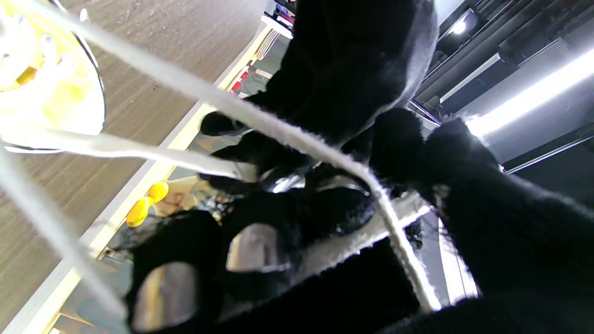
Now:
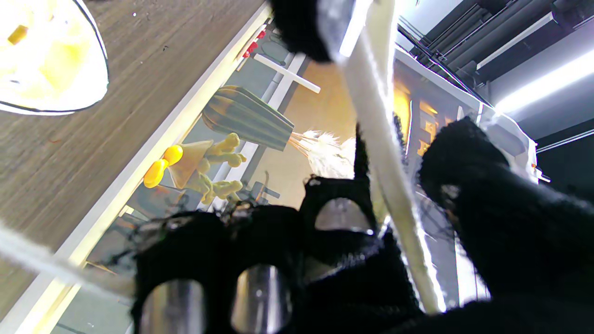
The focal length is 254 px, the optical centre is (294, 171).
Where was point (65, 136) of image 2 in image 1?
[50, 175]
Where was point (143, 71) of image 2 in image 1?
[132, 109]
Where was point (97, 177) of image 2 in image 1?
[77, 218]
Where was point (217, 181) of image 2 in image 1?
hidden
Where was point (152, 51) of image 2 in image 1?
[143, 90]
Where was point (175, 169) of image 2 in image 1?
[160, 205]
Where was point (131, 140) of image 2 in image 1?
[115, 178]
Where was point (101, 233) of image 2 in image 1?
[77, 279]
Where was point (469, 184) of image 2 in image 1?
on the gripper
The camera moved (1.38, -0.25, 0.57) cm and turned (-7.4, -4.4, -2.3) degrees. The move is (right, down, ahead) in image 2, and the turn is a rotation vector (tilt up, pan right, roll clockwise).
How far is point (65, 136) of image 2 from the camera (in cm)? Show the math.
Match in image 1: (50, 175)
Lens distortion: small
With the camera's turn undone = (50, 175) rotated by (7.4, 4.4, 2.3) degrees = (84, 134)
Shift in x = 84 − 65 = 19 px
Pixels from centre = 84 − 294 = -210 px
Depth = (focal length × move right − pixels from centre × move ahead) / shift = (254 × 1.38 − (-210) × 0.57) / 19 = (350.52 − (-119.7)) / 19 = 470.22 / 19 = 24.7 cm
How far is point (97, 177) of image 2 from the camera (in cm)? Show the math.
Match in image 1: (77, 218)
Lens distortion: small
With the camera's turn undone = (77, 218) rotated by (7.4, 4.4, 2.3) degrees = (110, 175)
Shift in x = 110 − 97 = 13 px
Pixels from centre = 110 − 294 = -184 px
Depth = (focal length × move right − pixels from centre × move ahead) / shift = (254 × 1.38 − (-184) × 0.57) / 13 = (350.52 − (-104.88)) / 13 = 455.4 / 13 = 35.0 cm
